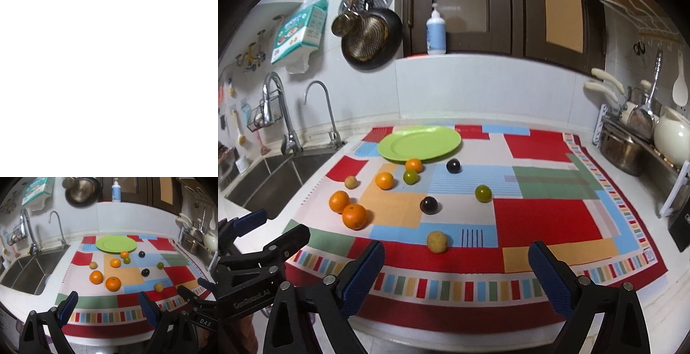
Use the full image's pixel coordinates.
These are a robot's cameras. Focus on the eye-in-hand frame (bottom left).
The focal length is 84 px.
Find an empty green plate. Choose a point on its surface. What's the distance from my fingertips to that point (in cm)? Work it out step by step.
Where the fingertips would meet: at (107, 291), depth ≈ 13.1 cm
Empty green plate: at (116, 243), depth ≈ 43.8 cm
Ahead = object depth - fingertip depth = 43.8 - 13.1 = 30.7 cm
Right of the fingertips ≈ 4.3 cm
Down from the fingertips ≈ -17.2 cm
Straight-line distance = √(ahead² + right² + down²) = √(30.7² + 4.3² + (-17.2)²) = 35.5 cm
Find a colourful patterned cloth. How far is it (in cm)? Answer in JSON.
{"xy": [177, 271], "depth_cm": 27.0}
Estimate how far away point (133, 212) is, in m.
0.429
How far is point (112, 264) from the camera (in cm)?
28.6
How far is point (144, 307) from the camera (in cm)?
8.4
